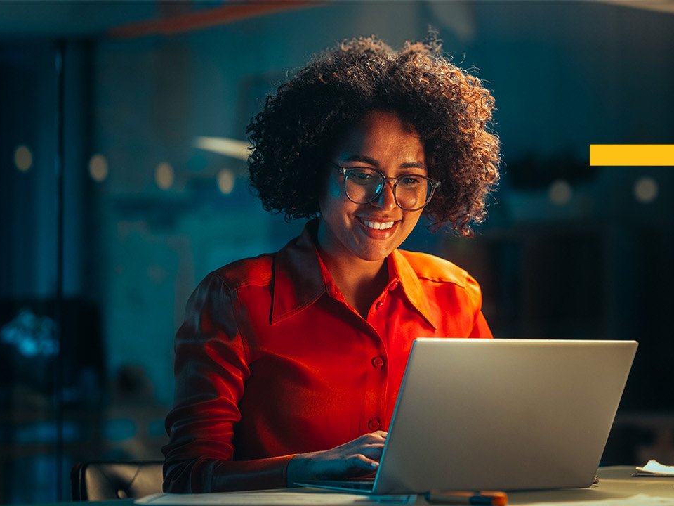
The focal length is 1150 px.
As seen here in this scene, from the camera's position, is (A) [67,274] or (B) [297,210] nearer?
(B) [297,210]

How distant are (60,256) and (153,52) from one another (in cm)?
64

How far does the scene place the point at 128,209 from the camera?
330 cm

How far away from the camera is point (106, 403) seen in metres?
3.29

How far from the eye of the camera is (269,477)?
79.7 inches

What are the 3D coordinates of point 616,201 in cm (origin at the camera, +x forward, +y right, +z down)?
(322, 79, -15)

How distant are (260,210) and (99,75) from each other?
65 cm

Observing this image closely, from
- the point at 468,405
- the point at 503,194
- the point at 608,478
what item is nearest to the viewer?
the point at 468,405

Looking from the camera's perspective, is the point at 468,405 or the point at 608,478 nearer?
the point at 468,405

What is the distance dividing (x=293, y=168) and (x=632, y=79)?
1148 mm

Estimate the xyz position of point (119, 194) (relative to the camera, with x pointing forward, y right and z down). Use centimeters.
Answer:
(330, -62, -17)

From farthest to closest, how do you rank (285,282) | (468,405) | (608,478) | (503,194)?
1. (503,194)
2. (285,282)
3. (608,478)
4. (468,405)

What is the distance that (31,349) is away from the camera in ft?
10.9

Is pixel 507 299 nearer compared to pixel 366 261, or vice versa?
pixel 366 261

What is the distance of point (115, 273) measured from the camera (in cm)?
330

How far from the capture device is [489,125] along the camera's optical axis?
3060 mm

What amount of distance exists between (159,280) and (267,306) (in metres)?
0.92

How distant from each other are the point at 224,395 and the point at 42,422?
1214mm

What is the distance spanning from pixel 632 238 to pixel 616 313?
22 cm

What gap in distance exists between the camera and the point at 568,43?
10.6 feet

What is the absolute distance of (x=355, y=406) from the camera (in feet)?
7.79

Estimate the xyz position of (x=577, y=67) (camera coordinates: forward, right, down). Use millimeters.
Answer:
(3221, 677, -521)

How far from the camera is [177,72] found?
3.26m
